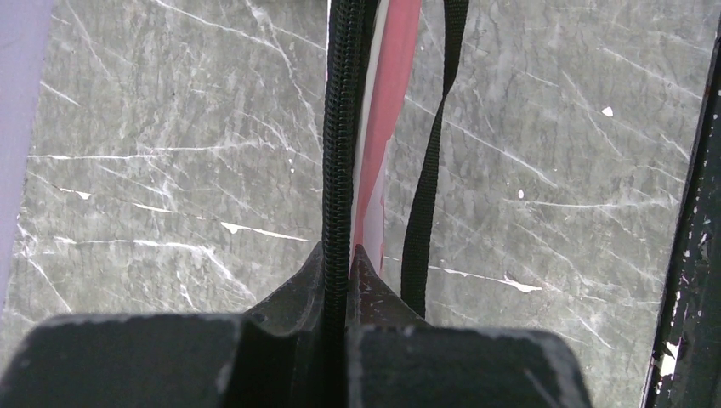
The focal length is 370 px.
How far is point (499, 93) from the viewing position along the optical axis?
0.350 meters

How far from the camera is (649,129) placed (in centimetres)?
32.6

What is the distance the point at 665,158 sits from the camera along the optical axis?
12.75 inches

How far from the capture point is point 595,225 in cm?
33.4

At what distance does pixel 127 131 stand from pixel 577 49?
483 millimetres

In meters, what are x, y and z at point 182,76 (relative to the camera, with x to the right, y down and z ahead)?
(-0.199, -0.146, 0.410)

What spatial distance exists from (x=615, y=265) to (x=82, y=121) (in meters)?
0.592

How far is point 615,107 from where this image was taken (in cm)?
33.2

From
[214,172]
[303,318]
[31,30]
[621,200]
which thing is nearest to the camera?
[303,318]

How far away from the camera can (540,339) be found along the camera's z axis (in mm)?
34

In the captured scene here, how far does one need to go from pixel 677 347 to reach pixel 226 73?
0.511 metres

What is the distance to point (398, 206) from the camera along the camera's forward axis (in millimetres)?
366

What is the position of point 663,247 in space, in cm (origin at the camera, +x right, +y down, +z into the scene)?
(27.1, 3.7, 32.3)

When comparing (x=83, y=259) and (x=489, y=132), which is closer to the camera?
(x=489, y=132)

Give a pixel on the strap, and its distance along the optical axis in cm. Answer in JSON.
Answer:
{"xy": [432, 153], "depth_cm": 35.7}

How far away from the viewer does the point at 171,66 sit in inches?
16.25

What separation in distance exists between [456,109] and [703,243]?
0.807ft

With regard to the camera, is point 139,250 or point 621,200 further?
point 139,250
